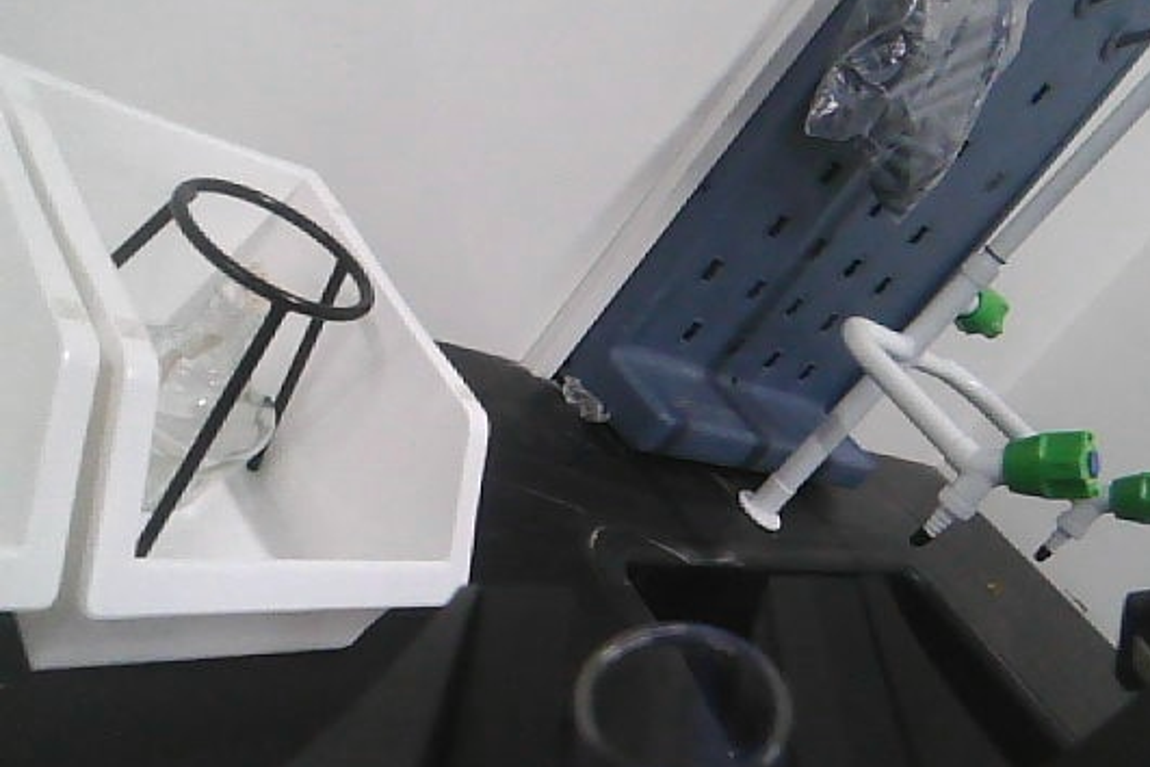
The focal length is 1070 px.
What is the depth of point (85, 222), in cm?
36.6
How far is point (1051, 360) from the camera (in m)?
1.37
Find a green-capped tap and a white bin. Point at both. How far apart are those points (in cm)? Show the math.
Green-capped tap: pixel (1051, 462), depth: about 63.0 cm
White bin: pixel (354, 525), depth: about 45.8 cm
Offset across the image: about 36.2 cm
Depth offset = 63.0 - 45.8 = 17.2 cm
Distance = sqrt(offset across the image^2 + depth offset^2) = sqrt(36.2^2 + 17.2^2) = 40.1 cm
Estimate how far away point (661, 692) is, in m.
0.09
